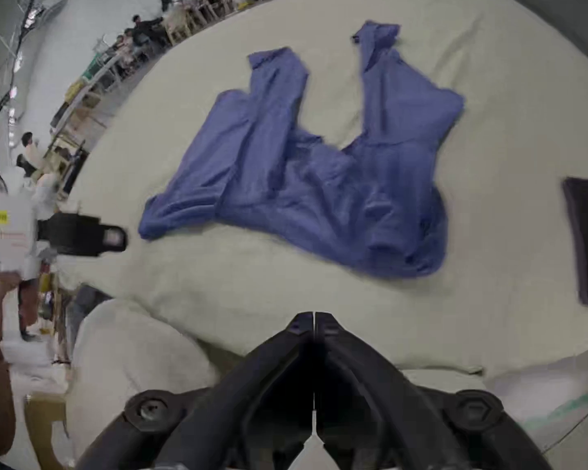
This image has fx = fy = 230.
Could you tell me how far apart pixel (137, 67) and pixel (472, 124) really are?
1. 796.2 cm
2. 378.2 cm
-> 1.
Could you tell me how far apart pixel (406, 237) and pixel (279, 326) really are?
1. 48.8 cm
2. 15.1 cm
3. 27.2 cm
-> 2.
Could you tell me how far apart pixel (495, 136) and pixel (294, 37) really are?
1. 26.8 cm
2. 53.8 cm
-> 2.
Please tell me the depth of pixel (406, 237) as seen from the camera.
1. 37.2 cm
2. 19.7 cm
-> 2.
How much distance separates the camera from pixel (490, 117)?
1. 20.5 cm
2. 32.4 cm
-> 1.
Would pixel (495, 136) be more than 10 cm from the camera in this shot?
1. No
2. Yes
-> 2.
